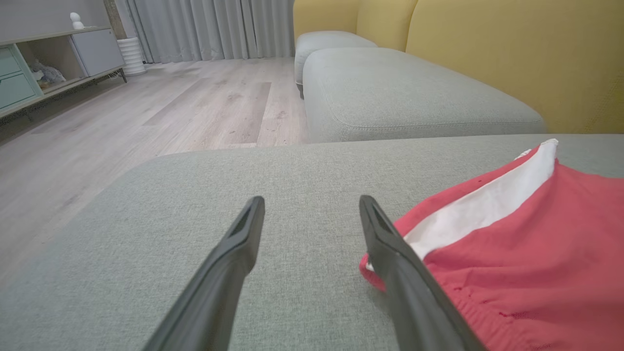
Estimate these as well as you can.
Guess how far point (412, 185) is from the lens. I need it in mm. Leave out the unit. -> 266
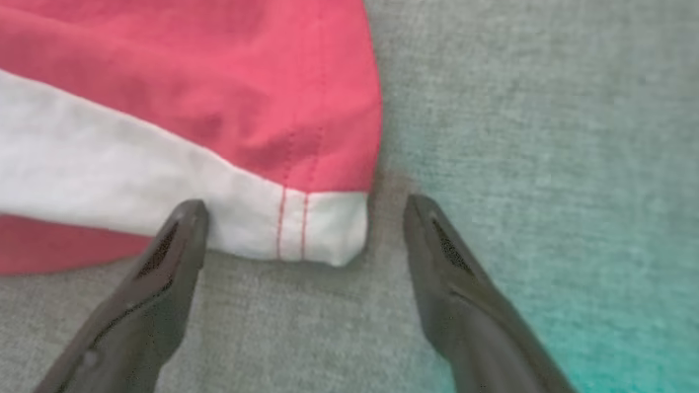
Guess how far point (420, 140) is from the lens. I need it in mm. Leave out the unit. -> 103
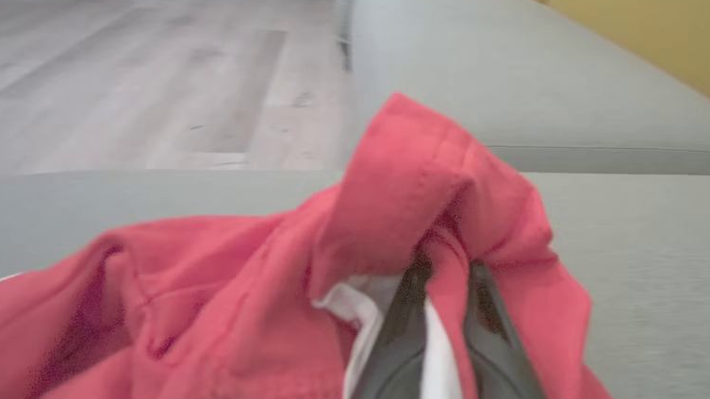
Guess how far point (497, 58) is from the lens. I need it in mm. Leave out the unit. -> 692
